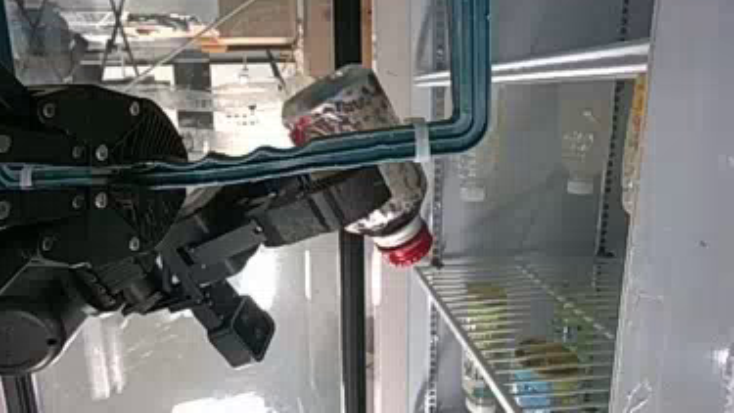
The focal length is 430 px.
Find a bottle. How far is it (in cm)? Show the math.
Position in the image: (582, 147)
Edge pixels: (581, 101), (585, 193)
Size in the image = sqrt((585 - 581)^2 + (193 - 101)^2) = 92 px
Physical size: about 12.3 cm
Distance from the camera = focal length * physical size / size in the image = 430 * 12.3 / 92 = 57.5 cm
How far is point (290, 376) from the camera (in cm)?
72.3
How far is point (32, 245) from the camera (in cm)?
11.5
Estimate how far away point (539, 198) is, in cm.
67.3
